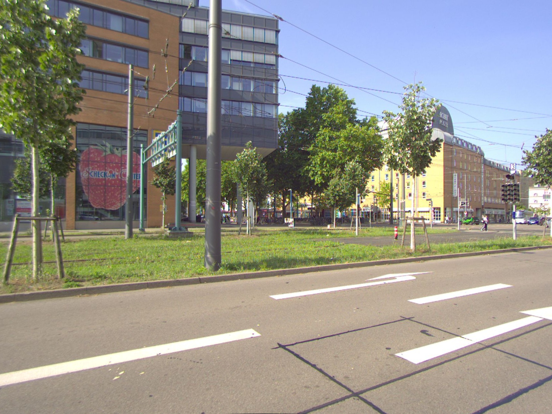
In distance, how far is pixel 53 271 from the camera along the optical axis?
7584mm

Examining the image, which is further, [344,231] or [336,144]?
[336,144]

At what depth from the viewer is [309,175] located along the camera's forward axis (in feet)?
154

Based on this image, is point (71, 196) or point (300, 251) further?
point (71, 196)

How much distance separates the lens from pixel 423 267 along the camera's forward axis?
8799mm

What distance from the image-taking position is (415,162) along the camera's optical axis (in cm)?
1189

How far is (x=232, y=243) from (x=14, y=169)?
20.7m

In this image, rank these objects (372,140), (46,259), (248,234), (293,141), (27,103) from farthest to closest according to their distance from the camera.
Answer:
(293,141)
(372,140)
(248,234)
(46,259)
(27,103)

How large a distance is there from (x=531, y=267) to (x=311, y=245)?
823 cm

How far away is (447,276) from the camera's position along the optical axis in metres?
7.70

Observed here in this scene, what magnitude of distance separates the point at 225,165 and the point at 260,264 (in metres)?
61.4

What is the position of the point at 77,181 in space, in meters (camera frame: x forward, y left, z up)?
(33.62, 19.90, 2.40)

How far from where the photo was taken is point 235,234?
71.3ft

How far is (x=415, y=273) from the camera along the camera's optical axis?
7975mm

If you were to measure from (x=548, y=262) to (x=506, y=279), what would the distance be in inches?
151

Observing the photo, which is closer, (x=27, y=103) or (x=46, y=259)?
(x=27, y=103)

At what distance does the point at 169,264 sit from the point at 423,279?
6.30 m

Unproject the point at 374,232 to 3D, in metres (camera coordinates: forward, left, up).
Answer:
(25.87, -7.43, -1.82)

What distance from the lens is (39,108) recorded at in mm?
6209

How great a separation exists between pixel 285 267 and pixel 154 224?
32216 millimetres

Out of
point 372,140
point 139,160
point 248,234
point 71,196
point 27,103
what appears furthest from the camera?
point 372,140

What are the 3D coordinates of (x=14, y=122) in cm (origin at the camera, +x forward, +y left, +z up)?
(625, 489, 150)

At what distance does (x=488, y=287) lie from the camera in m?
6.65
